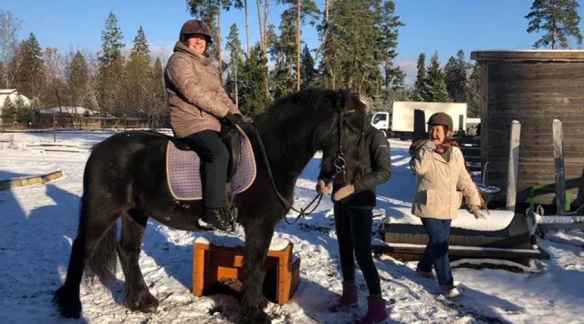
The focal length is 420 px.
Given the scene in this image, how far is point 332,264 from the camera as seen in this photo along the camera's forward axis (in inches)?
224

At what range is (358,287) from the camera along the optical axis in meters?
4.56

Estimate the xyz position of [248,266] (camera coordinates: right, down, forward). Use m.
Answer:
(-0.39, 0.92, 3.74)

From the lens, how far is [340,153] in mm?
3354

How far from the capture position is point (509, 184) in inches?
318

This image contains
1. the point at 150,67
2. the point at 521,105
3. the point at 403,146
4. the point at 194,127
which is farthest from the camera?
the point at 150,67

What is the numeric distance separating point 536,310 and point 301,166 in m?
2.88

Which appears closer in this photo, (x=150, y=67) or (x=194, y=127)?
(x=194, y=127)

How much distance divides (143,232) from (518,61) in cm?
904

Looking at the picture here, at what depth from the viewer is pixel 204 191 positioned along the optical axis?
3602 millimetres

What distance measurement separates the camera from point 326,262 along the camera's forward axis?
571 cm

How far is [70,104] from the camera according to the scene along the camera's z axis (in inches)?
2231

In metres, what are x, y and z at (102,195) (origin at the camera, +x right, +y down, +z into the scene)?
(-1.73, 0.30, 3.84)

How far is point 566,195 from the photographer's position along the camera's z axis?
347 inches

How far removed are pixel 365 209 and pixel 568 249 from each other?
4.77 metres

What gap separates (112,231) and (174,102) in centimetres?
157

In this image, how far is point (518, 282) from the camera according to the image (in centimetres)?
512

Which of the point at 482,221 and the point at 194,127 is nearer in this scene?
the point at 194,127

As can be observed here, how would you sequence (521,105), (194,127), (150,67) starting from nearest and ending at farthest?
(194,127)
(521,105)
(150,67)

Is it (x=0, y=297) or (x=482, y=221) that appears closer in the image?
(x=0, y=297)

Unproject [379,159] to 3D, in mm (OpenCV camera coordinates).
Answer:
(799, -21, 3861)

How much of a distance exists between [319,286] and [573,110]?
793 cm

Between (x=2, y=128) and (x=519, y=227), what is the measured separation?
129 feet
